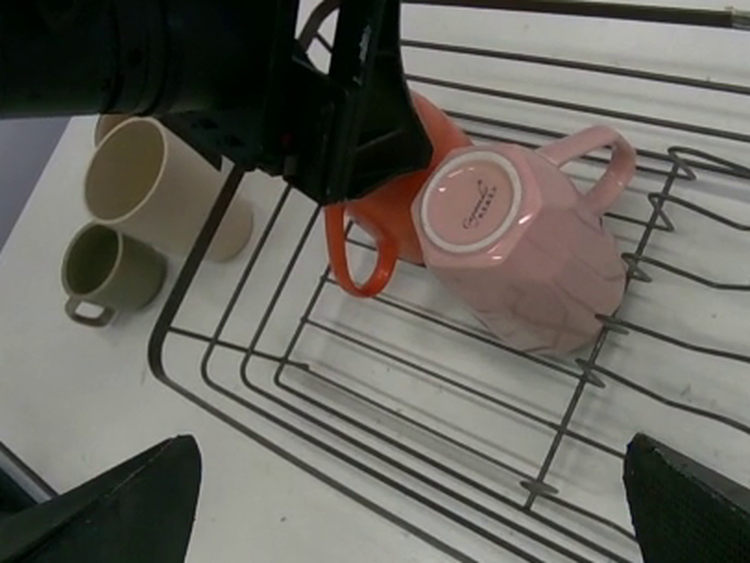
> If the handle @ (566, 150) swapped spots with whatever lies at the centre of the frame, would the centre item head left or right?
right
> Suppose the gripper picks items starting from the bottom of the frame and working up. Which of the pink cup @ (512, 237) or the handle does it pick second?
the handle
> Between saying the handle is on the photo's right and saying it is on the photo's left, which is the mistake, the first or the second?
the second
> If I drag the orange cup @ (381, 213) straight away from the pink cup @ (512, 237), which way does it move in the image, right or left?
left
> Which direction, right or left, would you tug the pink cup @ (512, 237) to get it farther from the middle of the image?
right
